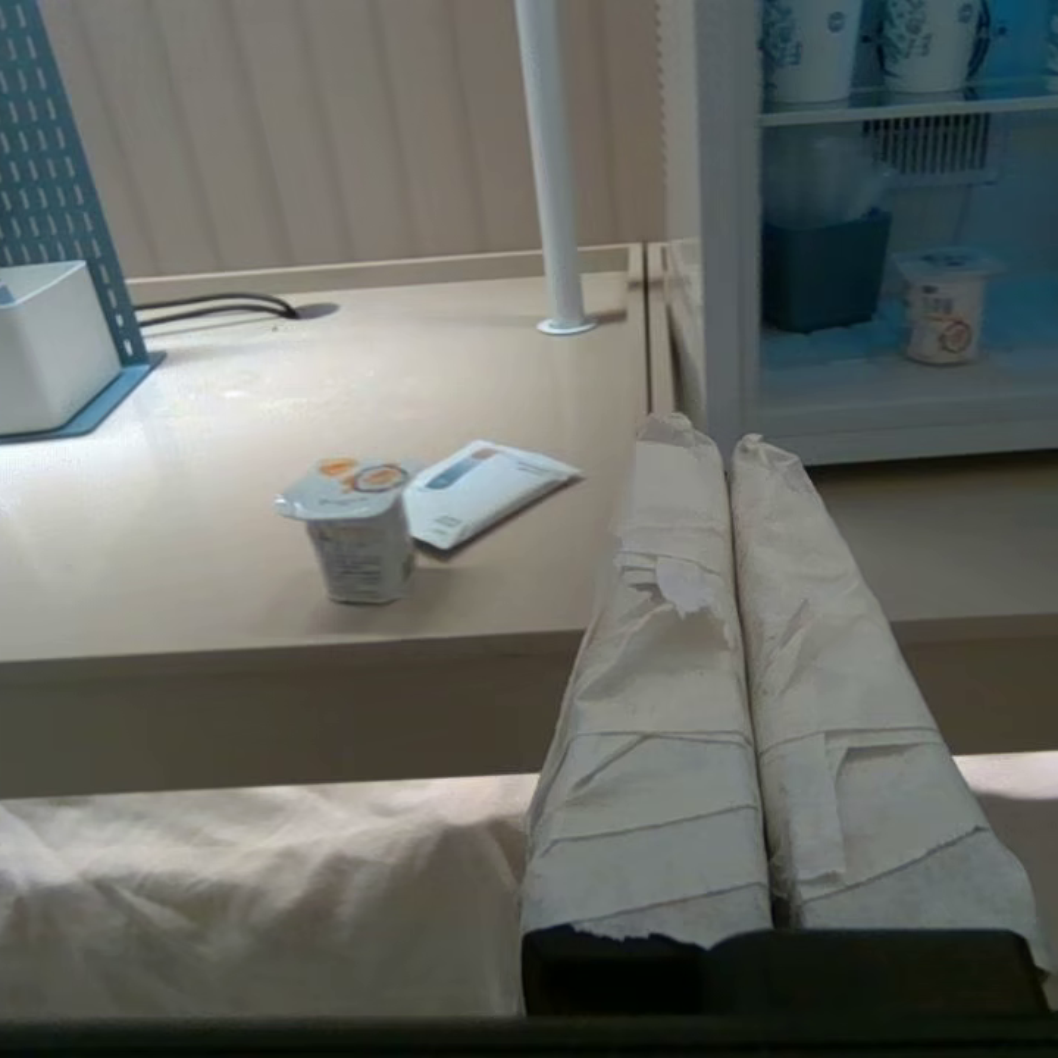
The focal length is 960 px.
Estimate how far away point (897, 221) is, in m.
0.722
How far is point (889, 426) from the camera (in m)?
0.581
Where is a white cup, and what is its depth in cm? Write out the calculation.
Position in the image: (926, 53)
Endpoints: (879, 46), (973, 46)
Size in the image = 973 - 879 = 94 px
Actual size ~ 6.0 cm
Distance from the camera = focal length * actual size / size in the image = 960 * 6.0 / 94 = 61.3 cm
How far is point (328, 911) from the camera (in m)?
0.746
